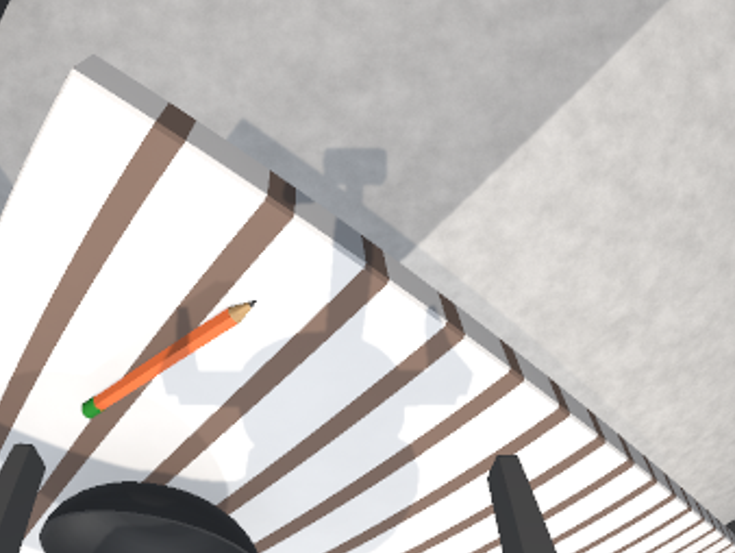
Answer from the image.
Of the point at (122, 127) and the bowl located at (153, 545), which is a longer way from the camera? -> bowl located at (153, 545)
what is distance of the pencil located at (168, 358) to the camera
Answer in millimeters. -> 261
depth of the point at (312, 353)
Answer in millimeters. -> 281
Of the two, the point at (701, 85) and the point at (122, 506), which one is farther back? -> point at (701, 85)
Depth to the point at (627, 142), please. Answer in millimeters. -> 1022
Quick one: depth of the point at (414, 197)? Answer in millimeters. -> 1054
